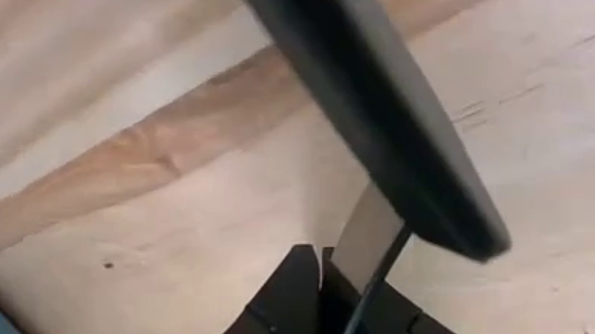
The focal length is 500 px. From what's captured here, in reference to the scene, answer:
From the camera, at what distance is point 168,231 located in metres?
0.120

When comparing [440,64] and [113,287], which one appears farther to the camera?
[113,287]

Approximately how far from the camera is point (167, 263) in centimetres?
12.6

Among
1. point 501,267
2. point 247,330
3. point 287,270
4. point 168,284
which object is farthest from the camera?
point 168,284

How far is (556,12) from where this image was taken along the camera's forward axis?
0.268ft

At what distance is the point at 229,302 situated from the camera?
0.424 feet

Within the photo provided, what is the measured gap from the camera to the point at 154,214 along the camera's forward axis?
11.8cm

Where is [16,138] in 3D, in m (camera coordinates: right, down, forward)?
(-0.067, -0.007, 0.113)

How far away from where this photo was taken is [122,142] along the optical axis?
0.109 m

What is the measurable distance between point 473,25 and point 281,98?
0.036 m

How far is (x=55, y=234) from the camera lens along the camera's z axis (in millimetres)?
127

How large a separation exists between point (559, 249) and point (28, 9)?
119 millimetres

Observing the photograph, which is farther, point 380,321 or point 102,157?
point 102,157

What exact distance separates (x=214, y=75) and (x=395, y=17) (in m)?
0.035

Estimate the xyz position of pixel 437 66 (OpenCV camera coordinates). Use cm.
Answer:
(2.4, -1.8, 8.9)

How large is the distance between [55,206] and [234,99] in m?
0.059

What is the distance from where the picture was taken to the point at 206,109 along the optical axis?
0.101 metres

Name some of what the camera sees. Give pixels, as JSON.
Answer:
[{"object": "turner", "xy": [366, 229]}, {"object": "black handle", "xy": [373, 87]}]
